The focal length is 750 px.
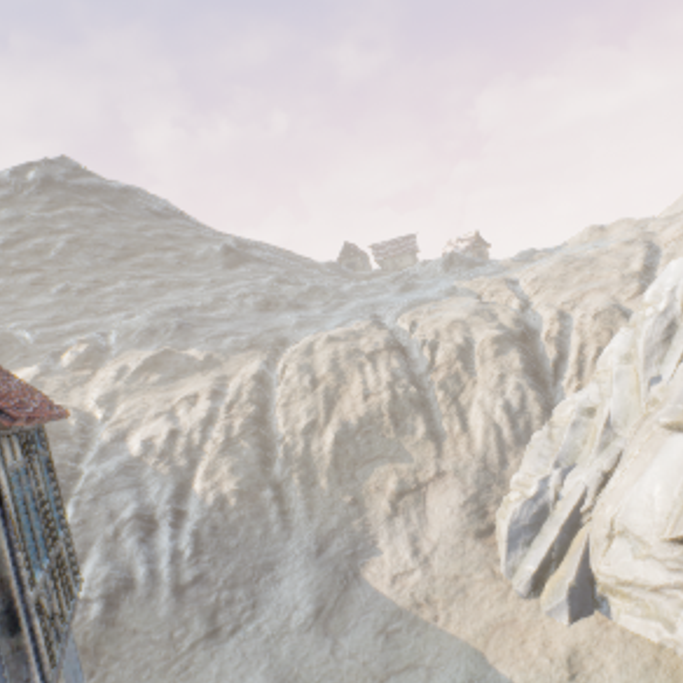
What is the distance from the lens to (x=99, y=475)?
40.9 meters

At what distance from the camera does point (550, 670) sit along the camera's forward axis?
2354 centimetres

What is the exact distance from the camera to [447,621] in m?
27.6

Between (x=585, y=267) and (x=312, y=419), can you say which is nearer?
(x=312, y=419)

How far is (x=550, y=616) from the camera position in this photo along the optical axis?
85.0ft

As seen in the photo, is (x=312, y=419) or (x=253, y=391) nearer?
(x=312, y=419)

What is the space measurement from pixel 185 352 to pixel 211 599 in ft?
98.0

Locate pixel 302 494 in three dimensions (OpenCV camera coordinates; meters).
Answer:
(-1.72, 7.51, 37.10)

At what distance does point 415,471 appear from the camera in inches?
1463

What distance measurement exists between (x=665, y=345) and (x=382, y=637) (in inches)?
646

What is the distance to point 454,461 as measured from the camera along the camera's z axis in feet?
121

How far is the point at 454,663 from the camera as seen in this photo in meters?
25.4

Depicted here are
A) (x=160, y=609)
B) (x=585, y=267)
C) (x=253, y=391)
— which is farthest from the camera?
(x=585, y=267)

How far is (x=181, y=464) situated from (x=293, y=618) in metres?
14.0

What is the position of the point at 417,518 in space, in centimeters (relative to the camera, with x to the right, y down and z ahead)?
(360, 805, 3403)

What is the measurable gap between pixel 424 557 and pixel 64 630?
22.8 m

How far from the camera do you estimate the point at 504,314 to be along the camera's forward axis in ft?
163

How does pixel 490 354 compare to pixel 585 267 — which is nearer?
pixel 490 354

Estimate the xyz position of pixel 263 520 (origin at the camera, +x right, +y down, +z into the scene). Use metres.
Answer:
(-3.53, 8.46, 36.00)

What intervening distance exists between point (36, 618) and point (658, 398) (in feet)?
85.1

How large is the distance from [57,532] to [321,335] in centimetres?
4174

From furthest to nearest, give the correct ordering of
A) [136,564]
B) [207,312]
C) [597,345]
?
[207,312]
[597,345]
[136,564]

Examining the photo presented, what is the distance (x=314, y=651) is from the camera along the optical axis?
28.0 meters
